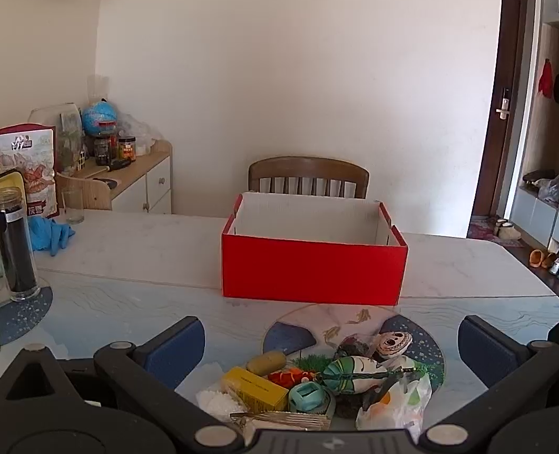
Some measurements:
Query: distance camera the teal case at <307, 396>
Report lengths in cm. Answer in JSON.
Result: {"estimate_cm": 38.0}
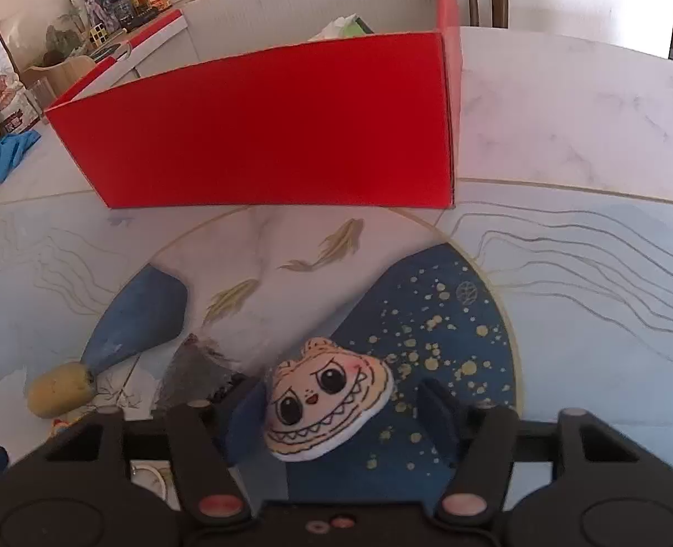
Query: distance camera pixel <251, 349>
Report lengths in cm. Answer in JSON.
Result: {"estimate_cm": 20.3}
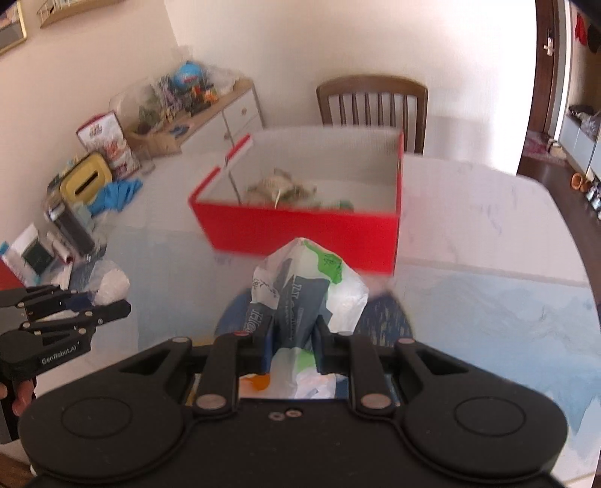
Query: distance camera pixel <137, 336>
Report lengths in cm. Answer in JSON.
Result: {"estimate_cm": 36.4}
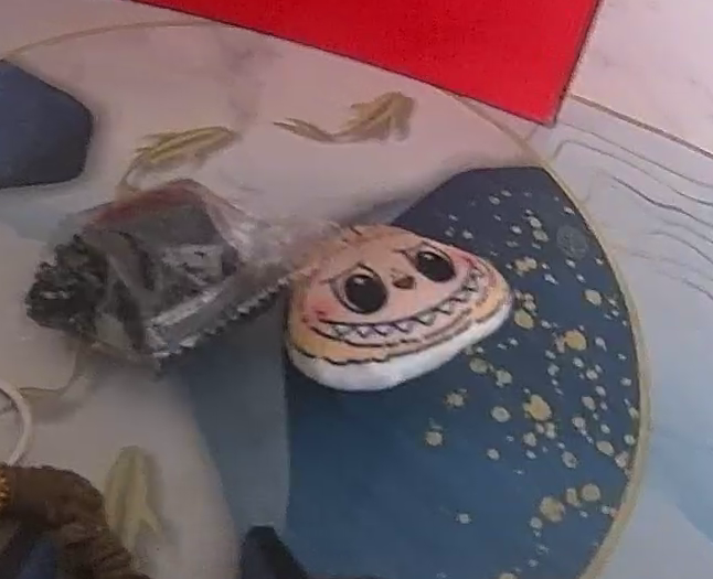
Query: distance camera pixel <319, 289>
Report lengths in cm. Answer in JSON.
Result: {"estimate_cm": 18.6}
